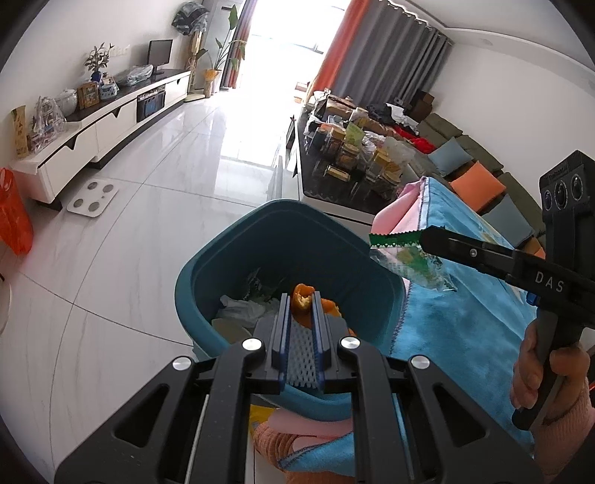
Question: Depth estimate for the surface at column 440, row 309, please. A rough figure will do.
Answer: 6 inches

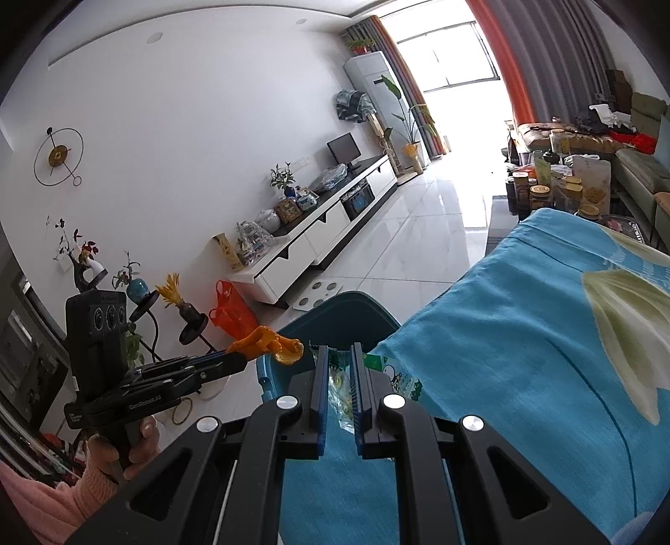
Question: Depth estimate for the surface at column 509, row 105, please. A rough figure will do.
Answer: 79 inches

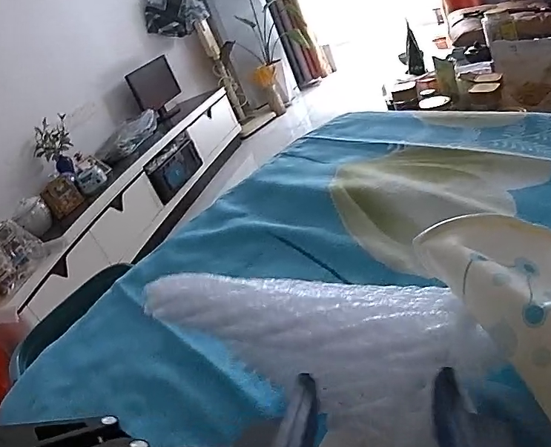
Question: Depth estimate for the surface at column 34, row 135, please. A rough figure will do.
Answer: 80 inches

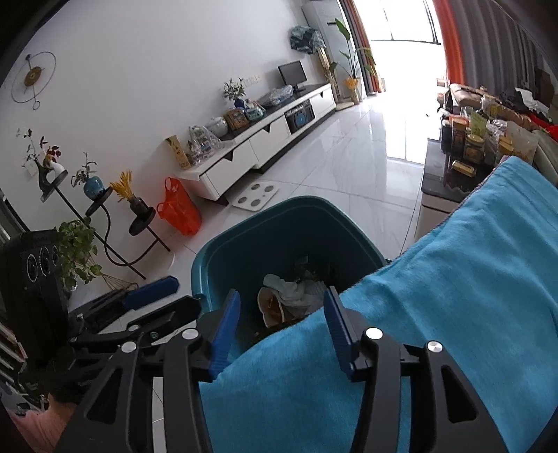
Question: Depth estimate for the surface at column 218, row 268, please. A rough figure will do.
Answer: 11 inches

